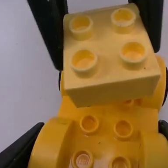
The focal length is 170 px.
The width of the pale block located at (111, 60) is 3.2 cm.
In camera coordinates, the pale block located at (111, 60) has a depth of 5.9 cm.
